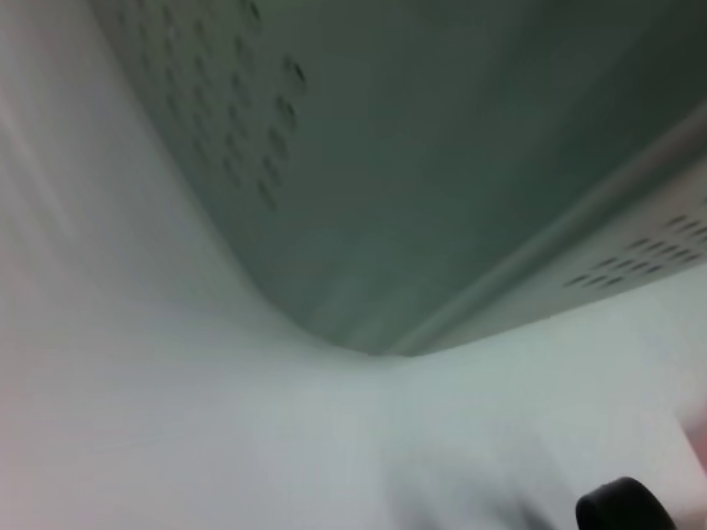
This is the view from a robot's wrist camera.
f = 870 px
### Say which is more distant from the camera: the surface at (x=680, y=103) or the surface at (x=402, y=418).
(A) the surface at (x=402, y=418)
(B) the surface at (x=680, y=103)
A

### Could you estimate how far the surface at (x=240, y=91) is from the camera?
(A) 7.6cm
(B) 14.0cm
B

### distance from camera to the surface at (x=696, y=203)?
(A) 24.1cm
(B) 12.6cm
B

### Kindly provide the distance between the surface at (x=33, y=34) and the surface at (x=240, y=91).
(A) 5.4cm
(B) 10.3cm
B

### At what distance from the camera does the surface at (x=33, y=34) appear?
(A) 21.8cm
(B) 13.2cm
A

